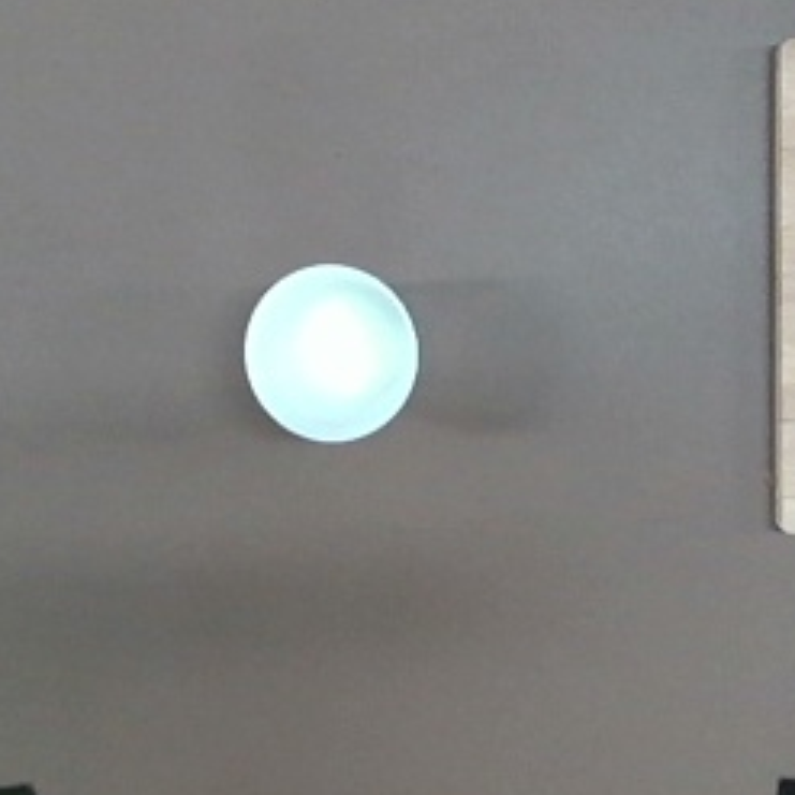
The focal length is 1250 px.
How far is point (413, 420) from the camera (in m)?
0.619
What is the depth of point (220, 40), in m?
0.613
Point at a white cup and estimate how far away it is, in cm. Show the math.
Location: (329, 333)
Endpoints: (331, 265), (331, 442)
Apparent span = 442 - 265 = 177 px
True span: about 7.6 cm
Depth = focal length * true span / apparent span = 1250 * 7.6 / 177 = 53.7 cm
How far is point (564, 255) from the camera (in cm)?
61.2
